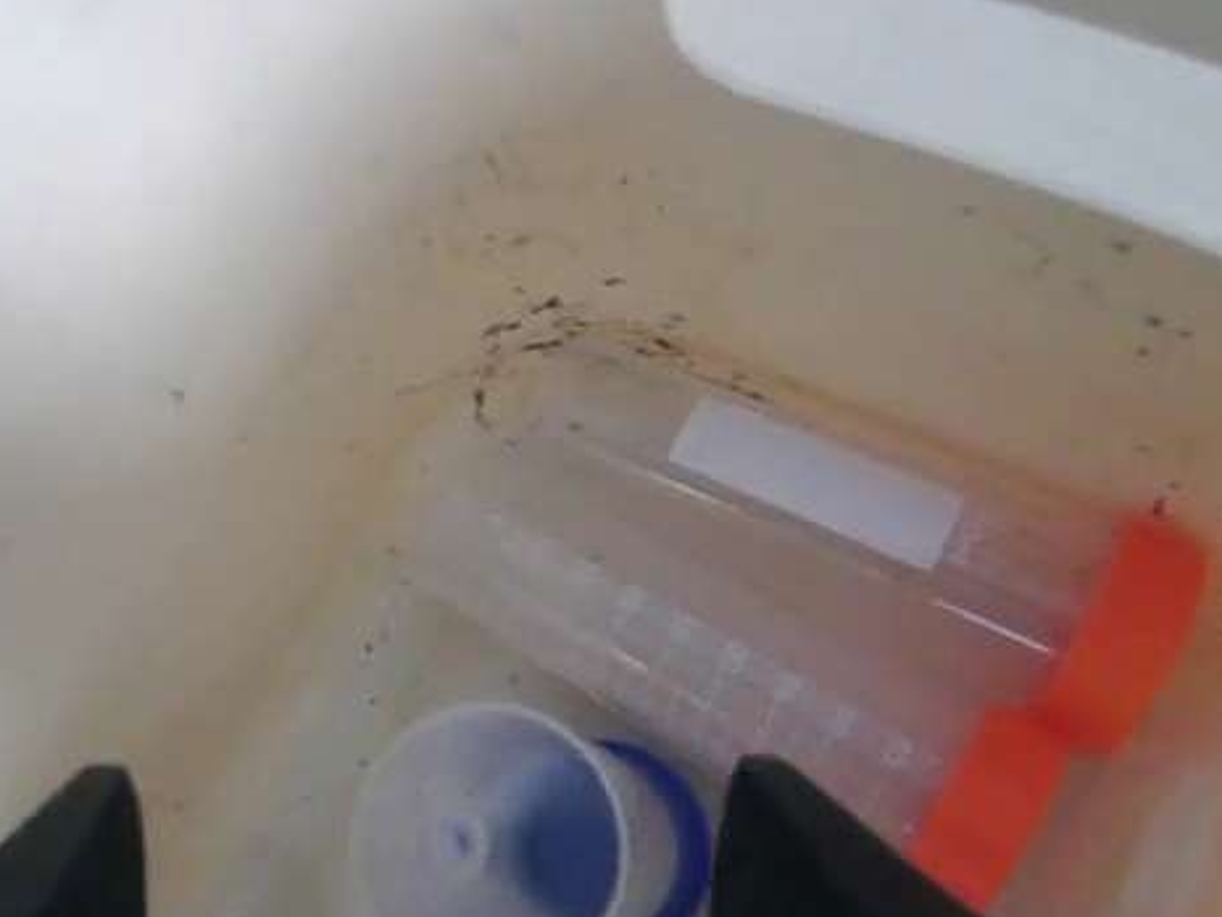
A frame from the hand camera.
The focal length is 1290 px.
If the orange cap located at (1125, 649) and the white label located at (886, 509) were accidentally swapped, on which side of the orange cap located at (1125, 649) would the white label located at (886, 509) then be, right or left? right
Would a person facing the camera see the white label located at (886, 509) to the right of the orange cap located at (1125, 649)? yes
